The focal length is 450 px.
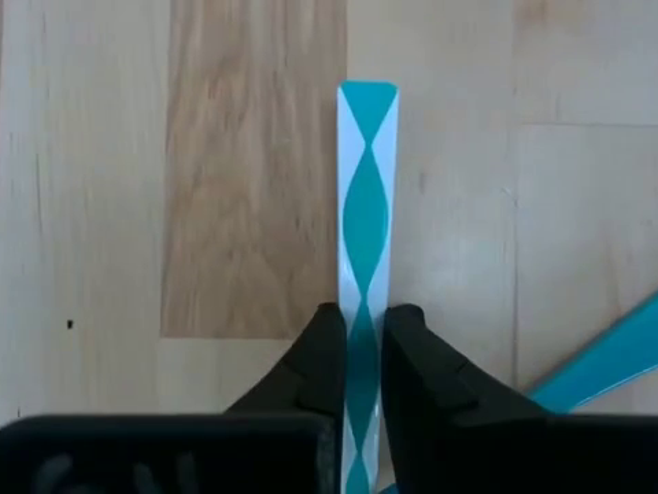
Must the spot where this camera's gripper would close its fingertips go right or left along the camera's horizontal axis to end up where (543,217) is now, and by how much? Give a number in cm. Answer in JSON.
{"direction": "right", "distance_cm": 3.9}

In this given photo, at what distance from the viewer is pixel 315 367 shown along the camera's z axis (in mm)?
72

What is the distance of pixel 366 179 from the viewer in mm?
90

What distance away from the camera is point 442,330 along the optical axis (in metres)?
0.10

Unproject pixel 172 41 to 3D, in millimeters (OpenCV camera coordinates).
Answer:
(-34, -45, 96)

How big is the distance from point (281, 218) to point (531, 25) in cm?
7.1

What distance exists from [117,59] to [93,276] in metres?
0.05

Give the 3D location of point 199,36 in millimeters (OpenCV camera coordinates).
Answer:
(-28, -46, 96)

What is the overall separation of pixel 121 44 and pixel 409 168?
68 millimetres

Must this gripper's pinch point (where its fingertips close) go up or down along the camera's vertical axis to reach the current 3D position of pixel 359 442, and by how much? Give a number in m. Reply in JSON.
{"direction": "down", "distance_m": 0.023}

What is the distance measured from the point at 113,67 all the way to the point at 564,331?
11.5 centimetres

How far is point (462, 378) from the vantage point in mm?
70

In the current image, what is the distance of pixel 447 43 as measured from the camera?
9.8 centimetres

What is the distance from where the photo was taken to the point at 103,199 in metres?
0.10

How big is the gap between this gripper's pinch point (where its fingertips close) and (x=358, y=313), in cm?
1.7

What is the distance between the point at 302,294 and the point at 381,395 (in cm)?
2.8

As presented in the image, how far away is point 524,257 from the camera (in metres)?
0.10

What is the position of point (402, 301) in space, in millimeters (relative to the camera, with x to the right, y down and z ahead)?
(16, 12, 98)

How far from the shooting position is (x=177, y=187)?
0.314 feet

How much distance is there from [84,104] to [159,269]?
3.9cm

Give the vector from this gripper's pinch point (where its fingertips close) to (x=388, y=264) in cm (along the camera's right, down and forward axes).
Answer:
(0.4, -1.5, -1.8)

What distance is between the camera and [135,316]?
3.75 inches
